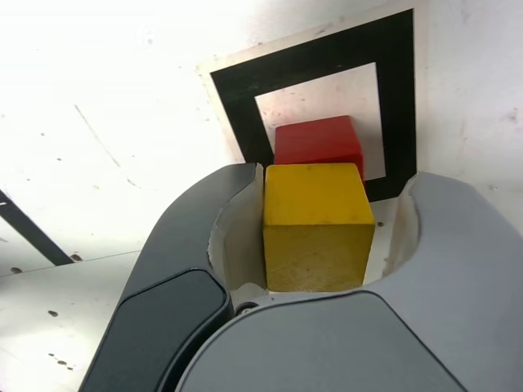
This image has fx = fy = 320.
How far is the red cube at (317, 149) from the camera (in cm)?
15.1
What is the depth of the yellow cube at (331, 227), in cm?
11.2
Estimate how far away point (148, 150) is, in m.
0.191
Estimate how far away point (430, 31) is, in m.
0.144
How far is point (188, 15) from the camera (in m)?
0.145
